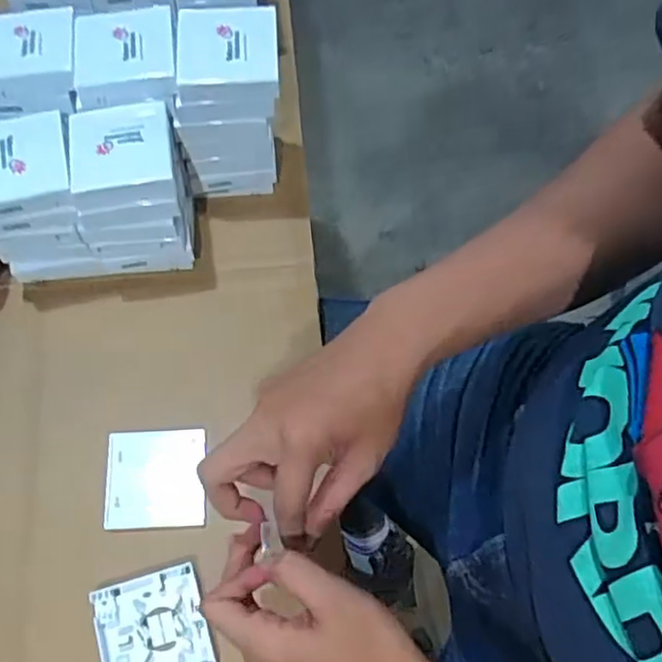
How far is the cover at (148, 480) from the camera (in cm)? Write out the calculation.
Edges: (104, 490), (203, 490)
Actual span: about 8.8 cm
Apparent span = 203 - 104 = 99 px
Focal length: about 640 px
Depth = focal length * actual span / apparent span = 640 * 8.8 / 99 = 56.9 cm
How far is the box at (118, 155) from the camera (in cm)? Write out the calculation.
Edges: (136, 103), (136, 222)
Actual span: about 10.1 cm
Apparent span = 222 - 103 = 119 px
Depth = focal length * actual span / apparent span = 640 * 10.1 / 119 = 54.3 cm
